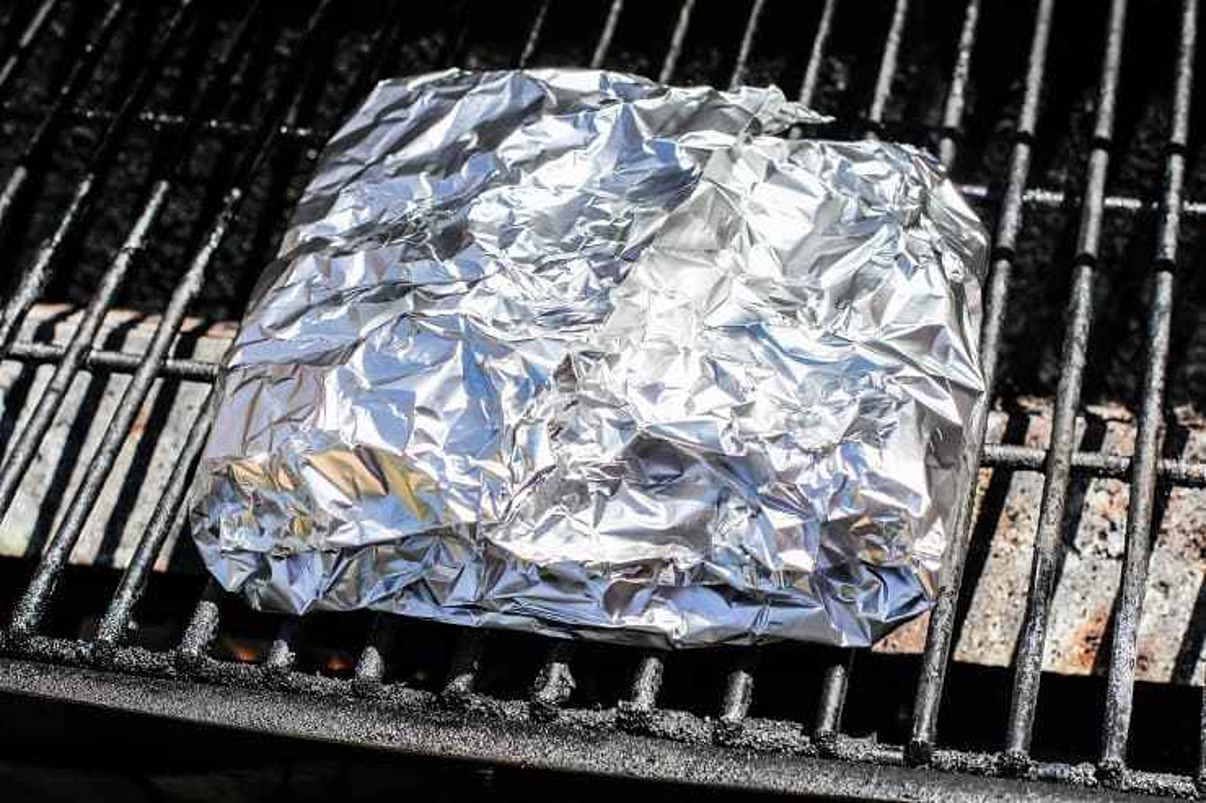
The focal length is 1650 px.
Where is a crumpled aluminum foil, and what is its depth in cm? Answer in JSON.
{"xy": [602, 370], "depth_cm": 46.8}
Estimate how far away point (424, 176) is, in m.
0.529
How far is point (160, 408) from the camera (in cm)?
57.9
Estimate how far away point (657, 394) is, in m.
0.464
